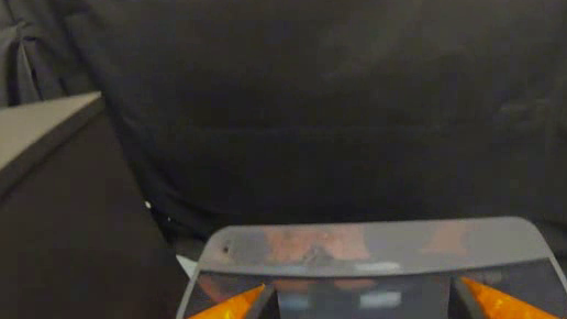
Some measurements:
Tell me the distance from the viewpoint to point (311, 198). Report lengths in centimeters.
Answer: About 93.6 centimeters.
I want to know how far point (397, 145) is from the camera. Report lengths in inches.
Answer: About 30.6 inches.
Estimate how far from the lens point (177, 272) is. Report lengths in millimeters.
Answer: About 371 millimeters.
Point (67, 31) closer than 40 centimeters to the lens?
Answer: No.
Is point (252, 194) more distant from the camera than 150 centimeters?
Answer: No.
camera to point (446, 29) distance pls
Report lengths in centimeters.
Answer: About 59.7 centimeters.
